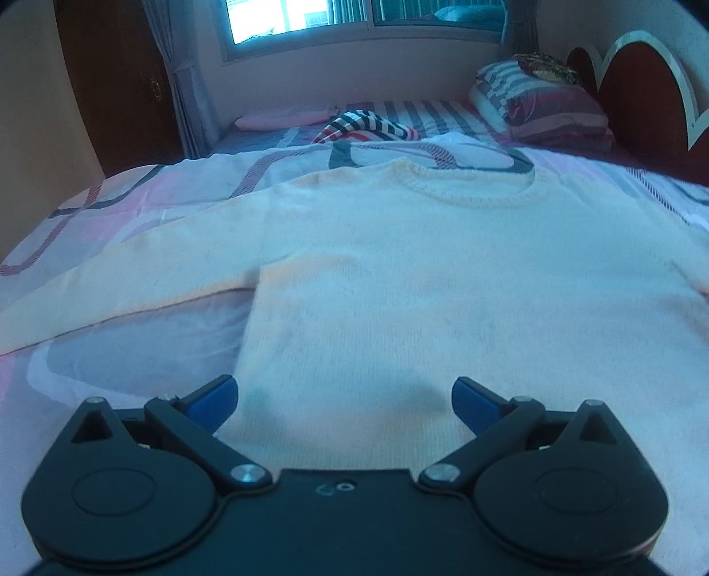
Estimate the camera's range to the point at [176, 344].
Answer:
Approximately 20 cm.
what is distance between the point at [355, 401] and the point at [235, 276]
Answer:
Approximately 13 cm.
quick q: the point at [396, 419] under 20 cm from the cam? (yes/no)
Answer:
Yes.
